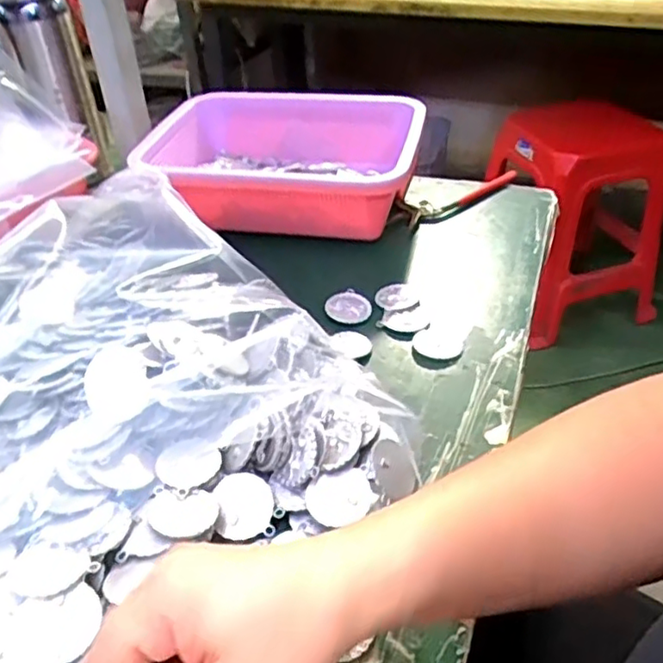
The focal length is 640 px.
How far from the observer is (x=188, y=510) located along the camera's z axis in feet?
1.172

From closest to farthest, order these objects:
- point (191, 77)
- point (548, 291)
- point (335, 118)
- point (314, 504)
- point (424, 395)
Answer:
point (314, 504) < point (424, 395) < point (335, 118) < point (548, 291) < point (191, 77)

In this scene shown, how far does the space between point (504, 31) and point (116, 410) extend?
116.3 cm

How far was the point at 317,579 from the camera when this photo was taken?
23.4 centimetres

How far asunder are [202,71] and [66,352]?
1.511 meters

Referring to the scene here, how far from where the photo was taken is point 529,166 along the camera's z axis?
4.597ft

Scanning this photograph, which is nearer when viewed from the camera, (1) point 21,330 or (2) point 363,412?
(2) point 363,412

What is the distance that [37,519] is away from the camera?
0.340m

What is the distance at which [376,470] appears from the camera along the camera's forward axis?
0.374m

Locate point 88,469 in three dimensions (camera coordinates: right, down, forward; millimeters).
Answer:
(-139, 79, 364)

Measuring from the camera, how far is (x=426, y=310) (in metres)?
0.523

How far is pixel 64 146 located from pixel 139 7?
127.2cm

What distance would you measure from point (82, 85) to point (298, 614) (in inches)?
24.83

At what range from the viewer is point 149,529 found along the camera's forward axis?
0.345 meters

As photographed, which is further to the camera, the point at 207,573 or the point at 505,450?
the point at 505,450

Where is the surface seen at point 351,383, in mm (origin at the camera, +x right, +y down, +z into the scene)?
(13, 34, 417)

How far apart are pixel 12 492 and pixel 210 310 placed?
16.1 centimetres

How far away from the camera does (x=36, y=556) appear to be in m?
0.324

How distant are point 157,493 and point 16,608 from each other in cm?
8.7

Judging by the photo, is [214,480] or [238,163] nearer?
[214,480]

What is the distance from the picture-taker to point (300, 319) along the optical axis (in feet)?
1.467

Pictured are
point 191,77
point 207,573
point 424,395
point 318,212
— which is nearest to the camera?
point 207,573

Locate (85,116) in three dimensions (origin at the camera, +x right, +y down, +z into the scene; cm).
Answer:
(-26.9, -23.5, 69.7)
